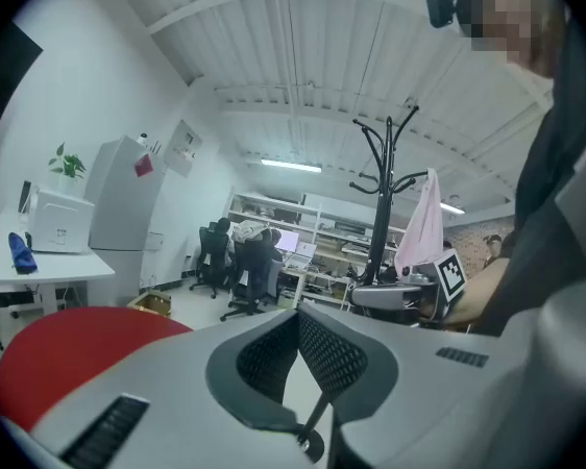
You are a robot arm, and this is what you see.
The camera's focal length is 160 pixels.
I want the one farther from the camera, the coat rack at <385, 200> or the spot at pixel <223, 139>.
The spot at pixel <223, 139>.
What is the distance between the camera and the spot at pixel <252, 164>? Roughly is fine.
Approximately 3.7 metres.
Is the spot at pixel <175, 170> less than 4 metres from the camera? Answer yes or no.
Yes.
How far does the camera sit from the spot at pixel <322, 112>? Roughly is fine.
Approximately 1.7 metres.
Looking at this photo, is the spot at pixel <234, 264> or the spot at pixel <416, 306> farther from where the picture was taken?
The spot at pixel <234, 264>.
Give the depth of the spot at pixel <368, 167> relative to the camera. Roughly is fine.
Approximately 2.8 metres.
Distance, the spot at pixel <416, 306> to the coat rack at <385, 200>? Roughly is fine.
Approximately 0.4 metres.
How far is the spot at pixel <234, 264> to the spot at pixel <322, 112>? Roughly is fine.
Approximately 2.2 metres.
